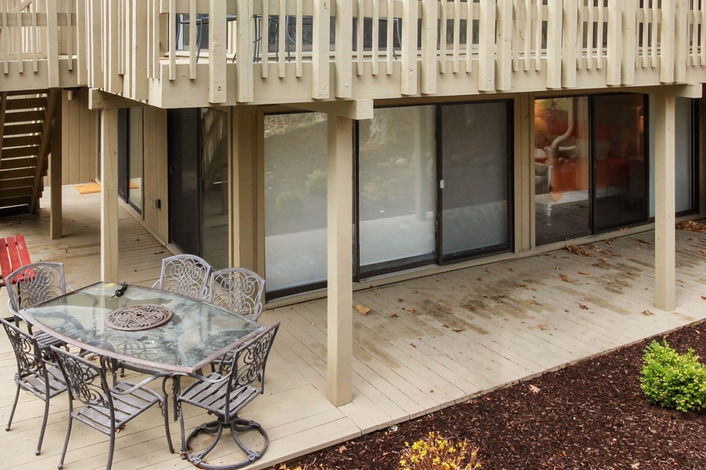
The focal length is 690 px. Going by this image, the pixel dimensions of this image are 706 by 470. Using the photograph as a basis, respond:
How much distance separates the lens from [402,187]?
787 centimetres

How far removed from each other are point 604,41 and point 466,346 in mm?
2989

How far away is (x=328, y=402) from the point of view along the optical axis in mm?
5156

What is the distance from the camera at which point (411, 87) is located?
4.84 m

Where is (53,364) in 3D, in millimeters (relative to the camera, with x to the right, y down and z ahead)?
(-1946, 832, 4490)

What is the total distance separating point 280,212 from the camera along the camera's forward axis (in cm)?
699

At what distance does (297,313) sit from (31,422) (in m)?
2.77

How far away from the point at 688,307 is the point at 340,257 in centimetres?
419

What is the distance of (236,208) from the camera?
6.66 m

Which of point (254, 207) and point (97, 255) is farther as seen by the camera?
point (97, 255)

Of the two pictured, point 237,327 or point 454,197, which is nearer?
point 237,327

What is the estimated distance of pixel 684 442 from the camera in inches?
189

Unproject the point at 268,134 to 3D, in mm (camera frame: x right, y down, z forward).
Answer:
(-843, -1000, 6789)

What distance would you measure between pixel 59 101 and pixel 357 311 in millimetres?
4551

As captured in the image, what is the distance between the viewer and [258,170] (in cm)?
665

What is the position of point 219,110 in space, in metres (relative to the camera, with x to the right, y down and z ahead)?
(-1.36, -1.27, 6.91)

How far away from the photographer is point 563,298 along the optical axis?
7.46 meters

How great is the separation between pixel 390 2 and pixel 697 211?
7.99 m

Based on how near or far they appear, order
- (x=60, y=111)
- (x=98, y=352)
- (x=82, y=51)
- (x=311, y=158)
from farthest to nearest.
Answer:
(x=60, y=111), (x=311, y=158), (x=82, y=51), (x=98, y=352)

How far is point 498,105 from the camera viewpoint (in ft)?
27.5

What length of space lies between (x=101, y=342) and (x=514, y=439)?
109 inches

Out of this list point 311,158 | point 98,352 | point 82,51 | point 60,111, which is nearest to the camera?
point 98,352

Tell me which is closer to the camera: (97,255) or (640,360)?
(640,360)
